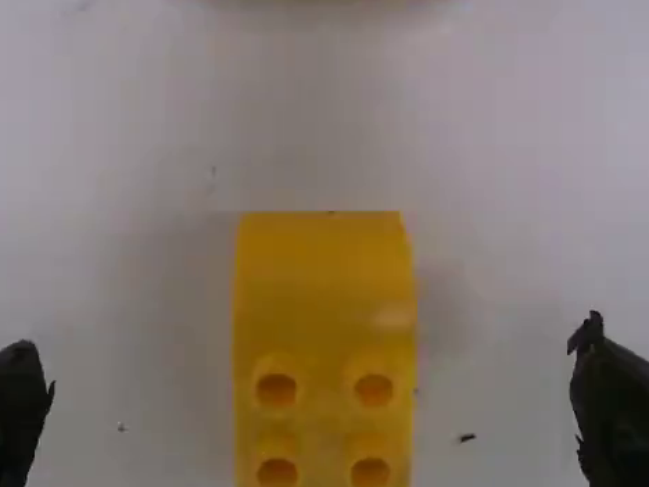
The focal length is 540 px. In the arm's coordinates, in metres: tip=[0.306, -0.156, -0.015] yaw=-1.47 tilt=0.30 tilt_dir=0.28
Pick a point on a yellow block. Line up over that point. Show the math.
Yellow block: at (323, 312)
Where the gripper would land: (310, 368)
Gap right in the picture ≈ 0.003 m
Gap up in the picture ≈ 0.015 m
Picture right, in the arm's axes = (cos(yaw), sin(yaw)) = (cos(-1.47), sin(-1.47)) = (0.101, -0.995)
Picture up, in the arm's axes = (-sin(yaw), cos(yaw)) = (0.995, 0.101)
Move = gap right × picture right + gap up × picture up = 0.003 × (0.101, -0.995) + 0.015 × (0.995, 0.101) = (0.015, -0.001) m
Goal = tip + move = (0.306, -0.156) + (0.015, -0.001) = (0.321, -0.157) m
Length of the move = √(0.015² + (-0.001)²) = 0.015 m
Already lined up (within 0.02 m)? 0.015 < 0.02, so yes
